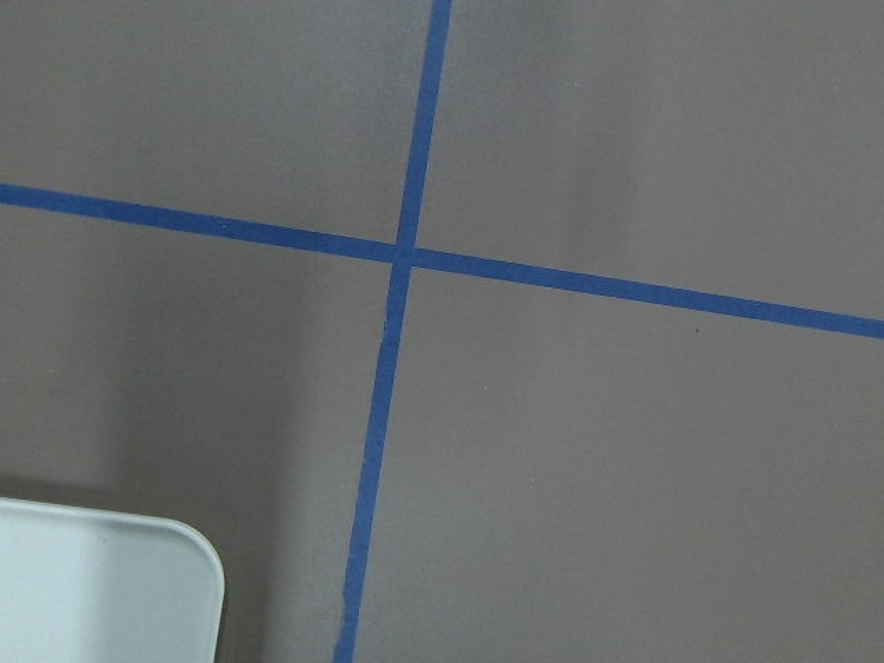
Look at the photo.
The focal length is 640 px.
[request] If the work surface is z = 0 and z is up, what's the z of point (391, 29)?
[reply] 0 inches.
